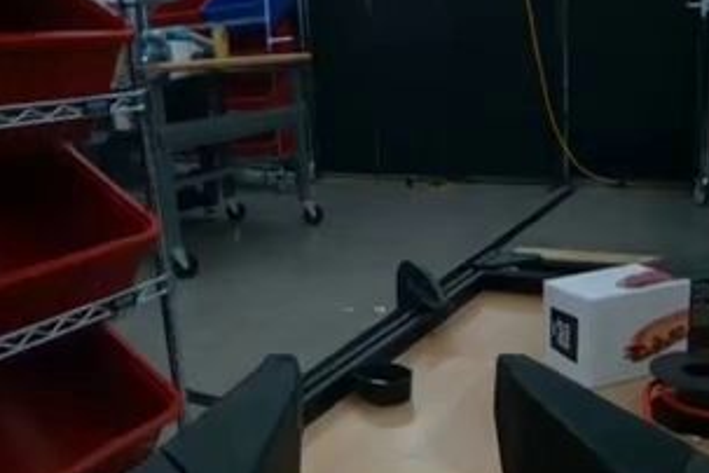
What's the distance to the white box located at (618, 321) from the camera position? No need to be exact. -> 56 cm from the camera.
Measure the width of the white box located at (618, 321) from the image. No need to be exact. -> Probably around 11 cm.
